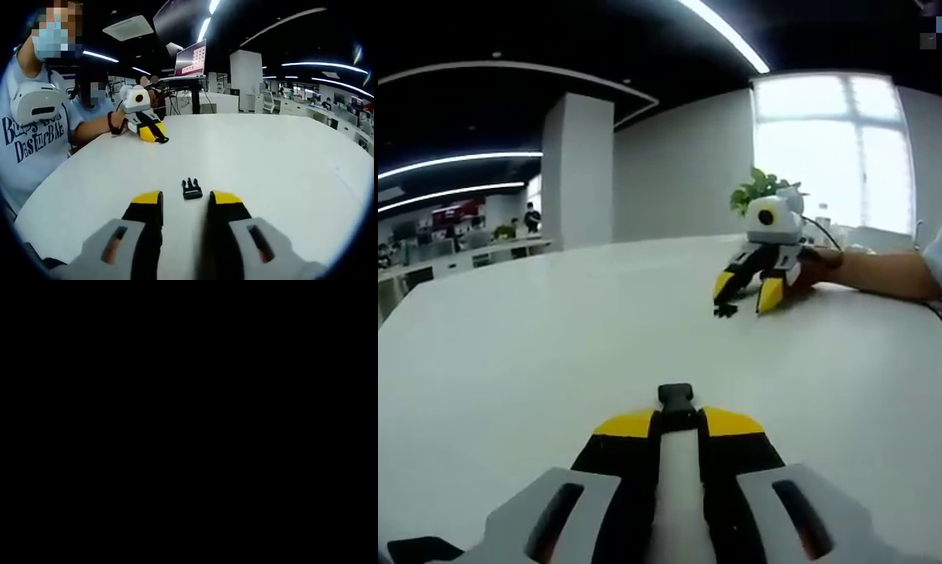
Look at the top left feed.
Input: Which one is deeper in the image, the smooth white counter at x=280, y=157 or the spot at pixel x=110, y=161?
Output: the spot at pixel x=110, y=161
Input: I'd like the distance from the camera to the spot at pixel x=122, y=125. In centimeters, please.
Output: 33.4 centimeters
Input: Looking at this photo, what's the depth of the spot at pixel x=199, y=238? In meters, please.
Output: 0.079 meters
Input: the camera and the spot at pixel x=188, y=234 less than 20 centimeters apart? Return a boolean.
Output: true
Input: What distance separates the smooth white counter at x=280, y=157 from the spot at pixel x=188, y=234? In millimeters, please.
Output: 201 millimeters
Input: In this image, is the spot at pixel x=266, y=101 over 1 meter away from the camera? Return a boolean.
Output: true
